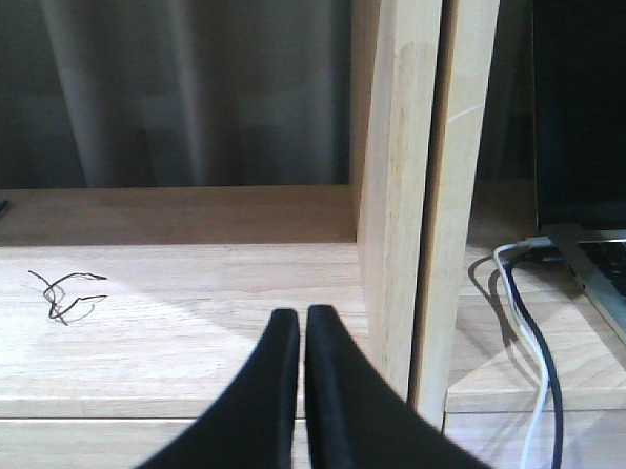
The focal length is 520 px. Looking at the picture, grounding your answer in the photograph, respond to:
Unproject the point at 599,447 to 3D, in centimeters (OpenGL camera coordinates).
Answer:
(17.8, -13.2, -33.5)

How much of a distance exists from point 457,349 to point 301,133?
35.9 centimetres

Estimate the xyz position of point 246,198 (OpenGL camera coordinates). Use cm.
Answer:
(-7.0, 3.8, -54.9)

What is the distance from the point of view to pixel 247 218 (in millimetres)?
507

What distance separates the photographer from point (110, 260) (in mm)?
441

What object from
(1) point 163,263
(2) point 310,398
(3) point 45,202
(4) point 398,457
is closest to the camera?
(4) point 398,457

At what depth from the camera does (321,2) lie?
21.79 inches

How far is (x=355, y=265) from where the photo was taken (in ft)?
1.406

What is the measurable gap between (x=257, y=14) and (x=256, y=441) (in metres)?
0.560

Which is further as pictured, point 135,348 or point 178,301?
point 178,301

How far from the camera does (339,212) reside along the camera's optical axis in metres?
0.512

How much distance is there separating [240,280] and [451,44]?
0.256m

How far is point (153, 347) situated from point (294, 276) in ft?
0.398

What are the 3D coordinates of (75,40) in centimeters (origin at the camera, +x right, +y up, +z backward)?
(-25.9, 21.2, -55.8)

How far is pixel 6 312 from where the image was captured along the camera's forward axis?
0.381m

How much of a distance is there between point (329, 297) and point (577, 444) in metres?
0.181

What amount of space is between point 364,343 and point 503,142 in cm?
36.2

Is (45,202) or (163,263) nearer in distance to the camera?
(163,263)

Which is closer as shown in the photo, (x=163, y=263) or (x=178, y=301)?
(x=178, y=301)

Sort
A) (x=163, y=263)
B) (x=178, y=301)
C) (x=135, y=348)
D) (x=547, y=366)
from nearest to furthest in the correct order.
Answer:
(x=547, y=366) < (x=135, y=348) < (x=178, y=301) < (x=163, y=263)

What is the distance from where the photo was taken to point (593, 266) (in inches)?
15.69

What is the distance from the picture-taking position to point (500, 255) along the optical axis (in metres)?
0.432

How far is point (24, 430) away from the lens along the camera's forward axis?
32.1 cm
